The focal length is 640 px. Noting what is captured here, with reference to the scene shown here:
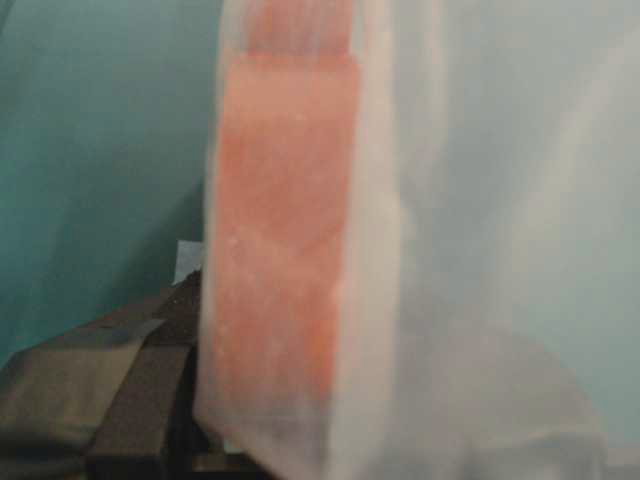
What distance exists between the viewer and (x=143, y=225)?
0.680ft

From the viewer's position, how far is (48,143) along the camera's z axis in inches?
8.55

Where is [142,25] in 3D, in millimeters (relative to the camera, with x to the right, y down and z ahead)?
(-63, -80, 242)

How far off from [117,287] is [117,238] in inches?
0.69

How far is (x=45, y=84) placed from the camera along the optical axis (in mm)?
228

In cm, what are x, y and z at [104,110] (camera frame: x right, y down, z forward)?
(-7.2, -4.4, 22.3)

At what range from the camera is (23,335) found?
18.7 centimetres

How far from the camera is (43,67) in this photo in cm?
23.1

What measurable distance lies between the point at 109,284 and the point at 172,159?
0.160ft

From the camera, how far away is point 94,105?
0.22 metres

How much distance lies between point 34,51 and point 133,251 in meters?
0.09

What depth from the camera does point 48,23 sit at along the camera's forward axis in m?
0.24

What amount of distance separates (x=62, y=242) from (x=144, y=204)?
0.093 ft

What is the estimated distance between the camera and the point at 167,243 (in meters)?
0.20
